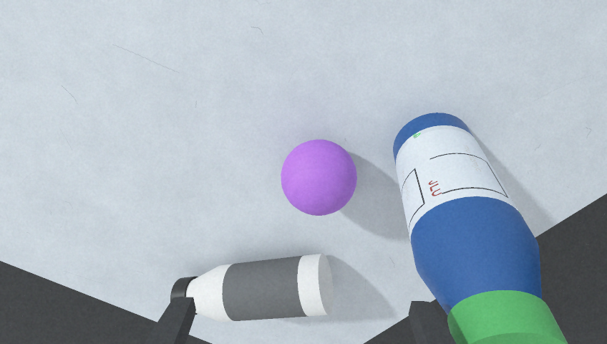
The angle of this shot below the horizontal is 54°.
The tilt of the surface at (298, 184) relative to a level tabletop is 35°.
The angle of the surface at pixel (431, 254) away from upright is 20°.
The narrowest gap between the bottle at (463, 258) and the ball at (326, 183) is 2.2 centimeters.
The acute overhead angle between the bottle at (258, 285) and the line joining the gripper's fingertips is 18°.
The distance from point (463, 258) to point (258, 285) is 16.2 centimeters.
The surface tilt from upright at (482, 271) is 20°.
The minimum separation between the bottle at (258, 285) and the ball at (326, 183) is 5.5 centimeters.
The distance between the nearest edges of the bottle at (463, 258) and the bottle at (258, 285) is 8.6 centimeters.
